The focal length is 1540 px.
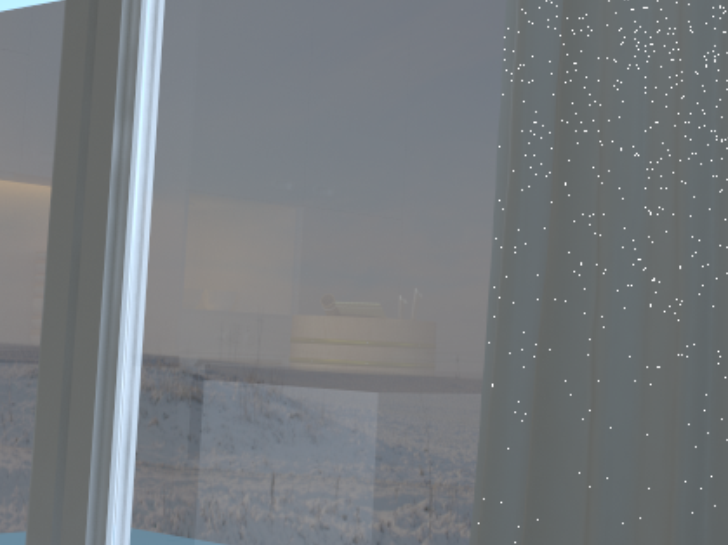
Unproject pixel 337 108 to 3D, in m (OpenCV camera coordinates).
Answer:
(-0.04, -0.24, 2.24)

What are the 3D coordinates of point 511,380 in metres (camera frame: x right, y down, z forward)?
(0.17, 0.12, 1.78)

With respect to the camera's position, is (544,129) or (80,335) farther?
(80,335)

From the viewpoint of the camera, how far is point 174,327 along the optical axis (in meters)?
2.45

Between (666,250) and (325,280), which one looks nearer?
(666,250)

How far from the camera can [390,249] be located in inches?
84.9

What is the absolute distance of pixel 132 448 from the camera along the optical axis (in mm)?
2490

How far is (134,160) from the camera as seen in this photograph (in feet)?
8.30

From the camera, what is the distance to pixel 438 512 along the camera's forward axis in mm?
2072

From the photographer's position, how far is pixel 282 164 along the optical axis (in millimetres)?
2311

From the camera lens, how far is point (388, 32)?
2.19 metres

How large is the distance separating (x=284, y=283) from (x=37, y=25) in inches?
31.7

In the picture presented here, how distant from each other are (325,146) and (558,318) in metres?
0.64

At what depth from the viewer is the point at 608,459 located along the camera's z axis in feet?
5.42

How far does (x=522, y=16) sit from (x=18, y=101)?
4.14 feet

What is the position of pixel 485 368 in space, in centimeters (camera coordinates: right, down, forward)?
(15, 12, 187)

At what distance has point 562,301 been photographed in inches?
67.6

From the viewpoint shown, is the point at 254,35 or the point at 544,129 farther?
the point at 254,35

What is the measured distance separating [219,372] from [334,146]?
40cm

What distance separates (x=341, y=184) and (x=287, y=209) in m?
0.11

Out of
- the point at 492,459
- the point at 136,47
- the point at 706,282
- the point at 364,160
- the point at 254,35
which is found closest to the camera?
the point at 706,282

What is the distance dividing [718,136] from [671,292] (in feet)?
0.56

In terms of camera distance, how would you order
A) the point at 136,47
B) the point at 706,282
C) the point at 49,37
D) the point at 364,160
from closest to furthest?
the point at 706,282
the point at 364,160
the point at 136,47
the point at 49,37
